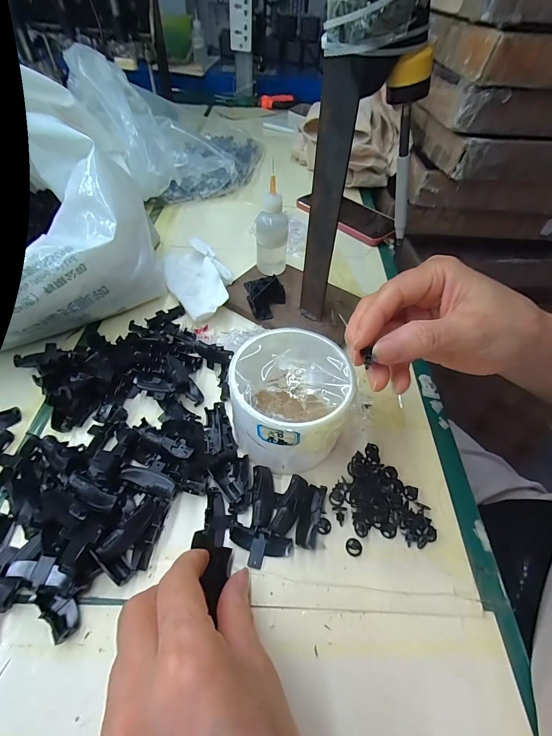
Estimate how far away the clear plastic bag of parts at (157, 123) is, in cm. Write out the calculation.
Endpoints: (63, 56), (257, 165)
True size ≈ 35.1 cm
Size in pixels = √((257 - 63)² + (165 - 56)²) = 223 px
Focal length ≈ 330 px
Distance = focal length · true size / size in pixels = 330 · 35.1 / 223 = 51.9 cm
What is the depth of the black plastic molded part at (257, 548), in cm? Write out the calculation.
Endpoints: (229, 533), (292, 548)
True size ≈ 4.2 cm
Size in pixels = √((292 - 229)² + (548 - 533)²) = 65 px
Distance = focal length · true size / size in pixels = 330 · 4.2 / 65 = 21.3 cm
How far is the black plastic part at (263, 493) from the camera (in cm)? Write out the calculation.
Endpoints: (263, 466), (262, 528)
True size ≈ 4.4 cm
Size in pixels = √((263 - 262)² + (528 - 466)²) = 62 px
Distance = focal length · true size / size in pixels = 330 · 4.4 / 62 = 23.4 cm
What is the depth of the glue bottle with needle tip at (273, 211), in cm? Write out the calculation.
Endpoints: (272, 161), (272, 276)
True size ≈ 12.7 cm
Size in pixels = 276 - 161 = 115 px
Distance = focal length · true size / size in pixels = 330 · 12.7 / 115 = 36.4 cm
